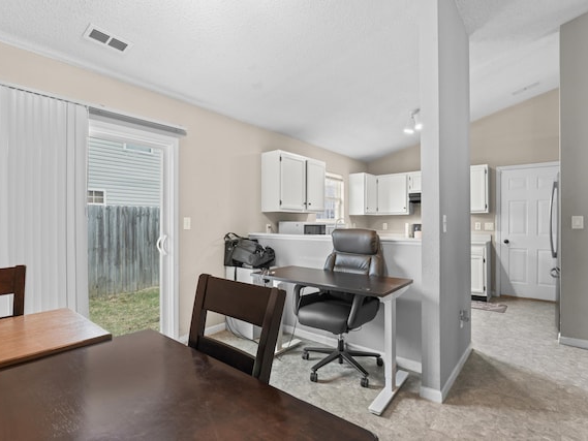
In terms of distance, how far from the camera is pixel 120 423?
64cm

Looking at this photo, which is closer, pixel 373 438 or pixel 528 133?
pixel 373 438

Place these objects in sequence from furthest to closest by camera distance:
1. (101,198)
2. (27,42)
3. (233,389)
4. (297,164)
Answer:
(297,164) → (101,198) → (27,42) → (233,389)

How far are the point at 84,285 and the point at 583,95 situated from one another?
4790 millimetres

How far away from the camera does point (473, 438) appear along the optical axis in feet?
5.94

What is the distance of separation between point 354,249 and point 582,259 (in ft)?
7.57

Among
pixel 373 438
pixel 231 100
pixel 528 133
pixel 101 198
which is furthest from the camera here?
pixel 528 133

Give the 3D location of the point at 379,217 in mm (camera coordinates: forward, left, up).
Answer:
(6519, -1734, 63)

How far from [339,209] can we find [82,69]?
4342 millimetres

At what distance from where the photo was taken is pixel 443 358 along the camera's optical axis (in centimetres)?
224

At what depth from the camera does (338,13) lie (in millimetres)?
2402

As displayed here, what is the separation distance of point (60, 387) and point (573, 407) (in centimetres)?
287

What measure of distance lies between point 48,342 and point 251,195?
9.79ft

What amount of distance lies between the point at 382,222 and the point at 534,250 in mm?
2447

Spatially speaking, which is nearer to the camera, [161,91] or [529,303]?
[161,91]

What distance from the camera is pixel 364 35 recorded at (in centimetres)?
272

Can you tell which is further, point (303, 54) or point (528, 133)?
point (528, 133)

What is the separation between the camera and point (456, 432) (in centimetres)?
186

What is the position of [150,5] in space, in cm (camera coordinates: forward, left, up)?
(200, 92, 138)

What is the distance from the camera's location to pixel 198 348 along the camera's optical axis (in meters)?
1.14

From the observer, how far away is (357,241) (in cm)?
272

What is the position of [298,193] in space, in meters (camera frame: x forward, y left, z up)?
(4.15, -0.05, 0.35)

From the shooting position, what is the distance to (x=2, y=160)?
6.56 ft
